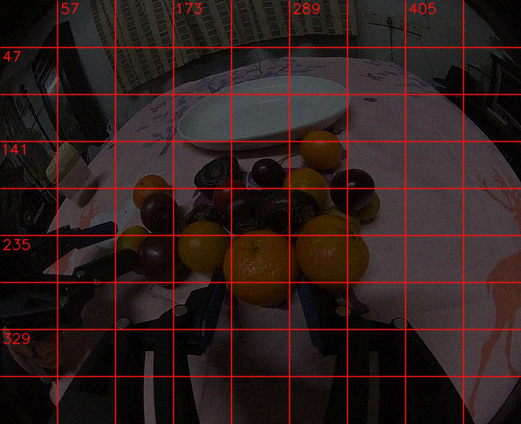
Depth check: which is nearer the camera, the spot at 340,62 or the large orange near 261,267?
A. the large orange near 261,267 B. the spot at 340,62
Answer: A
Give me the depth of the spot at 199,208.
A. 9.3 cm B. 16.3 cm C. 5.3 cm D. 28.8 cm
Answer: B
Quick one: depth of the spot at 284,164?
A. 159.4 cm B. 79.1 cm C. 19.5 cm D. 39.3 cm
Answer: C
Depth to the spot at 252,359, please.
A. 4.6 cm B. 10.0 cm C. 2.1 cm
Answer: B
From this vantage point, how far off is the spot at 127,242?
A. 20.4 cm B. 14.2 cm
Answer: B
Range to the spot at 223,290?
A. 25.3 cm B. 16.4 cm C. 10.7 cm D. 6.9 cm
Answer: C
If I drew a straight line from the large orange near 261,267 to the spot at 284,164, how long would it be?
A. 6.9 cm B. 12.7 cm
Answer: B
